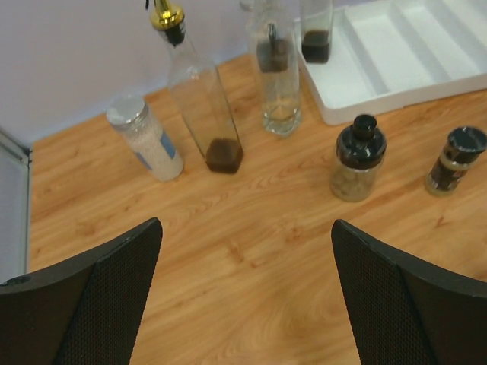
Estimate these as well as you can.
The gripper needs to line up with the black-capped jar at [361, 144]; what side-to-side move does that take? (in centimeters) 13.2 centimeters right
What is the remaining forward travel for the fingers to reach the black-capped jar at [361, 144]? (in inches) 7.1 inches
